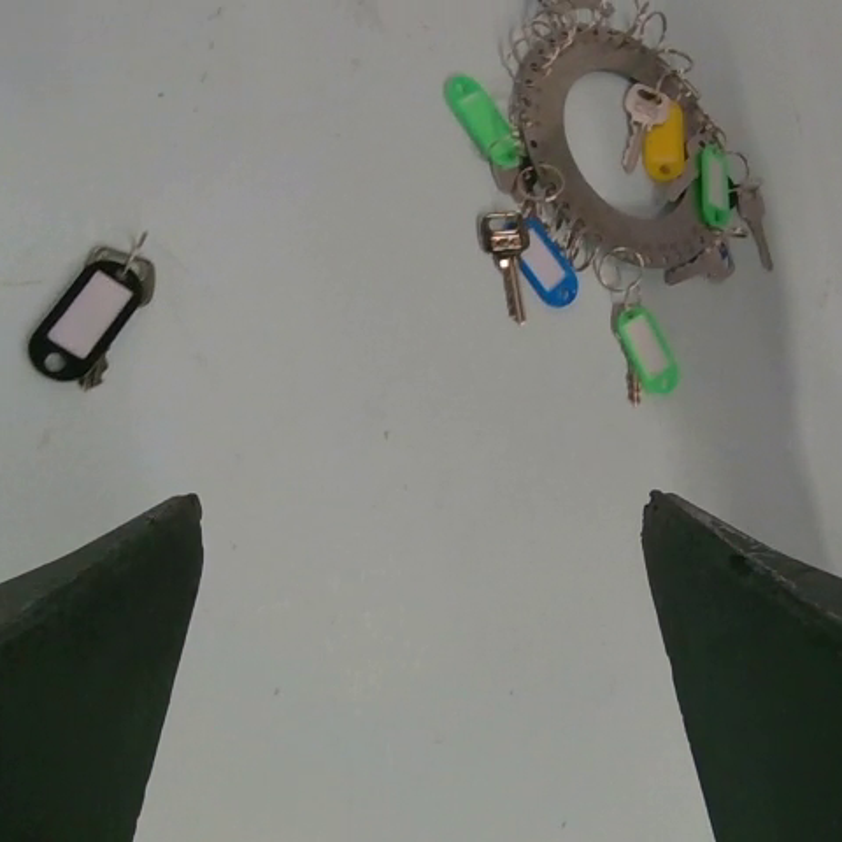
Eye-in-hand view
How far apart are the fingertips and the white label at (76,334)?
Answer:
169 millimeters.
Are my fingertips within 100 millimeters of the blue-tagged key at (546,264)?
Answer:
No.
